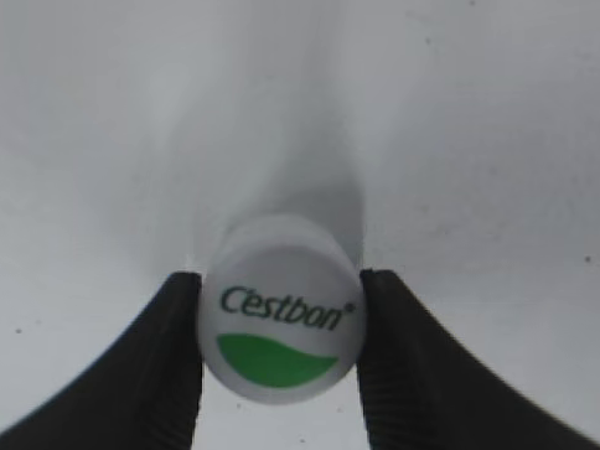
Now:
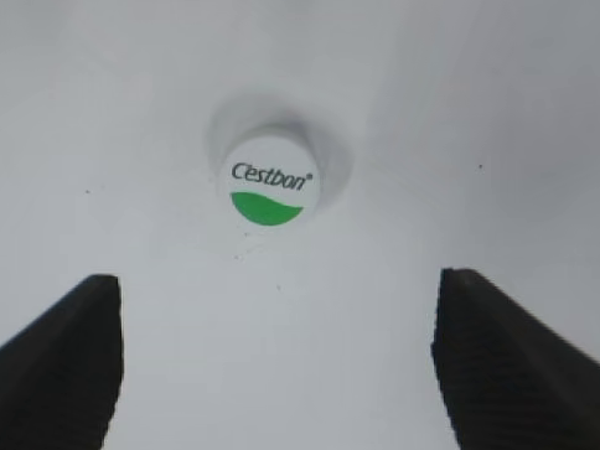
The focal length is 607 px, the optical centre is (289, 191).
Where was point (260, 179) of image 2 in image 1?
[268, 312]
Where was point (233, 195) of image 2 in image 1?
[222, 340]
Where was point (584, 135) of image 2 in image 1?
out of view
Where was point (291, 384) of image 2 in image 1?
out of view
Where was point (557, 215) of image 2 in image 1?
out of view
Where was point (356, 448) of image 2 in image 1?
out of view
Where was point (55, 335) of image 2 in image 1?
on the gripper
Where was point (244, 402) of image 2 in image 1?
out of view
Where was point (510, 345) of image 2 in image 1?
on the gripper
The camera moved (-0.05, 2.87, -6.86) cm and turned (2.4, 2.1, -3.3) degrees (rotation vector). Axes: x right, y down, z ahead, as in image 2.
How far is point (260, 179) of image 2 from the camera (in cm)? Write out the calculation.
Match in image 1: (268, 312)
Lens distortion: small
With the camera's turn undone = (268, 312) rotated by (-2.4, -2.1, 3.3) degrees = (238, 337)
Parallax in y = 337 - 179 = 158 px
Pixels from centre = 337 - 191 = 146 px
Depth = (focal length * move down - pixels from centre * move ahead) / parallax = (607 * 2.87 - 146 * (-6.86)) / 158 = (1742.09 - (-1001.56)) / 158 = 2743.65 / 158 = 17.4 cm
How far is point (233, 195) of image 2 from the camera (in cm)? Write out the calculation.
Match in image 1: (222, 340)
Lens distortion: small
With the camera's turn undone = (222, 340) rotated by (-2.4, -2.1, 3.3) degrees = (189, 363)
Parallax in y = 363 - 195 = 168 px
Pixels from centre = 363 - 191 = 172 px
Depth = (focal length * move down - pixels from centre * move ahead) / parallax = (607 * 2.87 - 172 * (-6.86)) / 168 = (1742.09 - (-1179.92)) / 168 = 2922.01 / 168 = 17.4 cm
